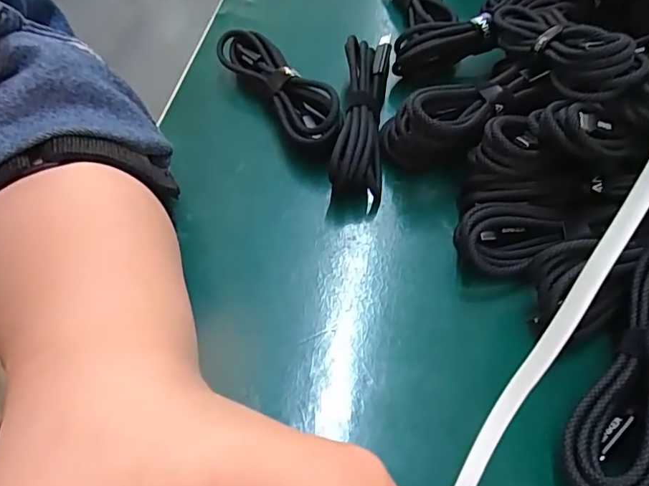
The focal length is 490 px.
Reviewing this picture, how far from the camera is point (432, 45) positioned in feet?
0.996

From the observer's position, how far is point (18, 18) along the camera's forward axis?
7.80 inches

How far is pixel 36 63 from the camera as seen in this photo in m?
0.189

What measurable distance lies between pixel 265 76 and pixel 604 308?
223mm

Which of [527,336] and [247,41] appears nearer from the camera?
[527,336]

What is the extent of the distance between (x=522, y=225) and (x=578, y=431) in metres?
0.100

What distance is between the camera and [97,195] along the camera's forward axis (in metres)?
0.182

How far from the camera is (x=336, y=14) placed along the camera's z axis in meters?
0.424

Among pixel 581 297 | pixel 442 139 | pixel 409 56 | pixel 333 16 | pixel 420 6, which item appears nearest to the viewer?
pixel 581 297

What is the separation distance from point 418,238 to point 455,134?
0.055m

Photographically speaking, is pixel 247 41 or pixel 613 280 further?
pixel 247 41

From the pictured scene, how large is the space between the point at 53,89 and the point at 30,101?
1.0cm

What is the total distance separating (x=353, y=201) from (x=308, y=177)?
0.029 meters

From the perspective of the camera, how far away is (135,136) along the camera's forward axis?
0.692ft

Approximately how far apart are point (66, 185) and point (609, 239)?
6.75 inches

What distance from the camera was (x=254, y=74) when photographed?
0.306m

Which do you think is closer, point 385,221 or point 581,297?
point 581,297

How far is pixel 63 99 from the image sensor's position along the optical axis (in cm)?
19.8

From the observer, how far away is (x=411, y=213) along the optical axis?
0.867 feet

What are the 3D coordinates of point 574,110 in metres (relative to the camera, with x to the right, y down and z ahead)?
(0.112, -0.059, 0.220)

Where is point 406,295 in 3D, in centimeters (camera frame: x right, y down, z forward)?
(3.9, 2.5, 23.2)

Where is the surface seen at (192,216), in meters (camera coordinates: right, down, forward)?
(-0.069, -0.014, 0.260)

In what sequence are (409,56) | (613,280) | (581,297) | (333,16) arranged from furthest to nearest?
(333,16) > (409,56) > (613,280) > (581,297)
